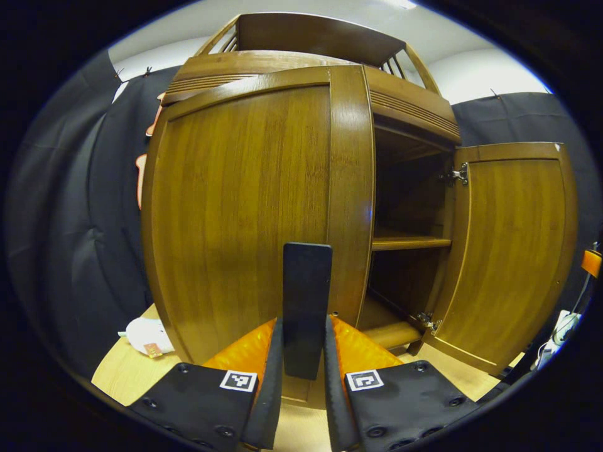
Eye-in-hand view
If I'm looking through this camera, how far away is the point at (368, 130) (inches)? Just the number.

5.4

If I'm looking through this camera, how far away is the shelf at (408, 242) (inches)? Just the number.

12.2

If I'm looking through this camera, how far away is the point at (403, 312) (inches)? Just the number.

17.6

